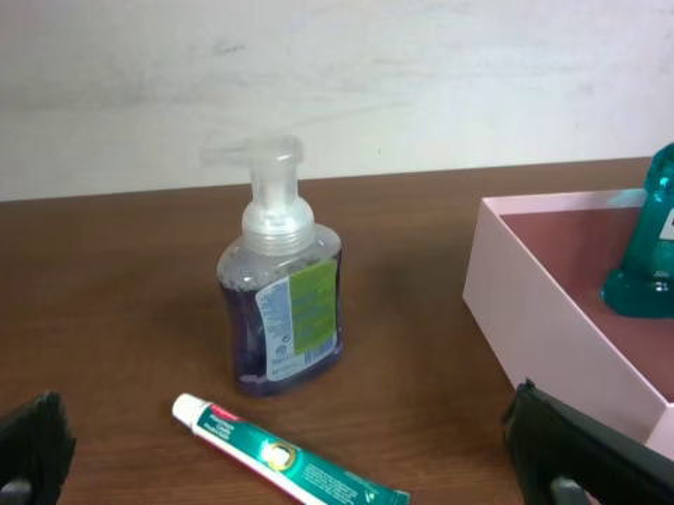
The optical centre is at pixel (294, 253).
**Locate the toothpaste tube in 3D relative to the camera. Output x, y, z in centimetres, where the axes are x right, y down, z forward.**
(0.7, 11.8, 24.1)

